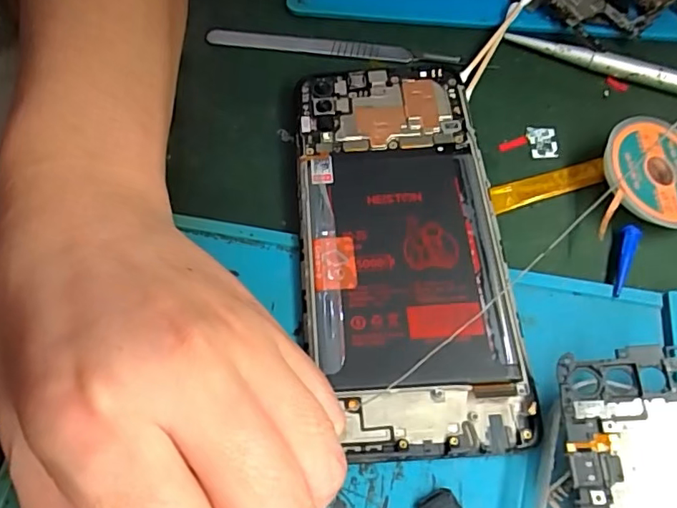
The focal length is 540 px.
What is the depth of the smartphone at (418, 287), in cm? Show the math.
Edge pixels: (351, 70), (438, 457)
Actual span across the line of sight: about 14.9 cm
Apparent span = sqrt((438 - 351)^2 + (457 - 70)^2) = 397 px
Depth = focal length * actual span / apparent span = 540 * 14.9 / 397 = 20.3 cm
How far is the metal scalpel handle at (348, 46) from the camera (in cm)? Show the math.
Edge pixels: (204, 36), (460, 60)
Actual span across the line of sight: about 12.2 cm
Apparent span = sqrt((460 - 204)^2 + (60 - 36)^2) = 257 px
Depth = focal length * actual span / apparent span = 540 * 12.2 / 257 = 25.6 cm
